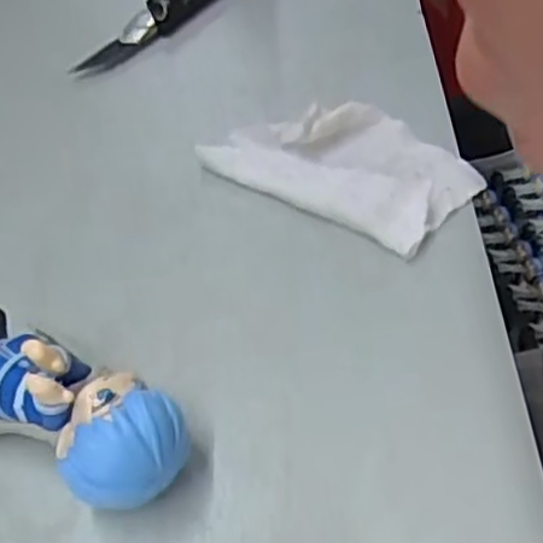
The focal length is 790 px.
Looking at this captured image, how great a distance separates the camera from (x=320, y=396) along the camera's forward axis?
19.9cm

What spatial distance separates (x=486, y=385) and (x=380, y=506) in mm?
41

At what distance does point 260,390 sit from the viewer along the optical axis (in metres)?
0.204

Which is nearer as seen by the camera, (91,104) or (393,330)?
(393,330)

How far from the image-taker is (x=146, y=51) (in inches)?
11.63

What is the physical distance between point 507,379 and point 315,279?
0.060 metres

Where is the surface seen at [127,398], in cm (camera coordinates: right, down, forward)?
(-3.0, 2.7, 17.6)

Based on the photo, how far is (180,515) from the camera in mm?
185

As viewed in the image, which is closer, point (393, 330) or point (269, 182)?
point (393, 330)

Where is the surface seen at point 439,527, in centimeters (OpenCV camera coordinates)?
(3.8, 5.7, 17.4)

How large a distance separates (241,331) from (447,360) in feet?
0.184

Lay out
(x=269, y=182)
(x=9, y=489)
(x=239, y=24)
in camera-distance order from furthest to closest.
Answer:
1. (x=239, y=24)
2. (x=269, y=182)
3. (x=9, y=489)

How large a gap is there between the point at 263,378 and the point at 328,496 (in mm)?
37

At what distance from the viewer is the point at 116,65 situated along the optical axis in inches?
11.44

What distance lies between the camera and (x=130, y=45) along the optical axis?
11.53 inches

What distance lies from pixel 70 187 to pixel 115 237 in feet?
0.091

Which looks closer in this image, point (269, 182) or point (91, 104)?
point (269, 182)

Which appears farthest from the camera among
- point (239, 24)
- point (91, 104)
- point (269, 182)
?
point (239, 24)

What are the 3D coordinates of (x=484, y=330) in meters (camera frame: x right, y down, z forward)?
(0.056, 0.015, 0.203)

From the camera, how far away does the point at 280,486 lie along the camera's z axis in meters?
0.185

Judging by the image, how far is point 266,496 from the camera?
0.184 meters

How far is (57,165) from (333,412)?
5.10 inches

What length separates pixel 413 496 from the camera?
0.590 ft
